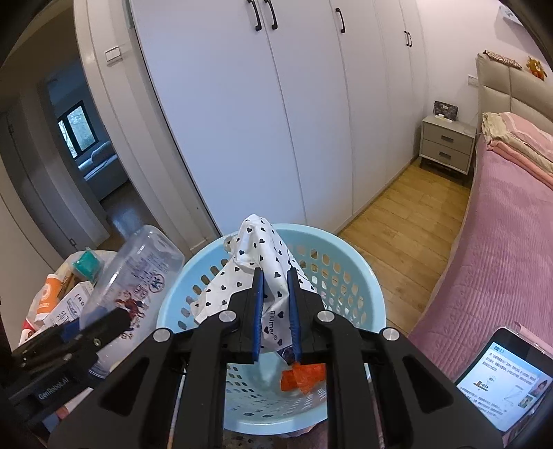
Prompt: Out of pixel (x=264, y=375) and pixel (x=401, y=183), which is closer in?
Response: pixel (x=264, y=375)

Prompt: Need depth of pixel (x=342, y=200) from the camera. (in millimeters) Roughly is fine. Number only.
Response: 1062

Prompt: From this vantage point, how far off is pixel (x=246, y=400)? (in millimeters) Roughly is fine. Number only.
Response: 223

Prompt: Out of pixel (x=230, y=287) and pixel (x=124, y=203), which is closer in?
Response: pixel (x=230, y=287)

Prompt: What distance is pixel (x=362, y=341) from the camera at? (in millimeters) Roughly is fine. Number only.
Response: 66

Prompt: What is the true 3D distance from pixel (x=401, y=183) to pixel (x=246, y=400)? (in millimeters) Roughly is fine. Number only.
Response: 1661

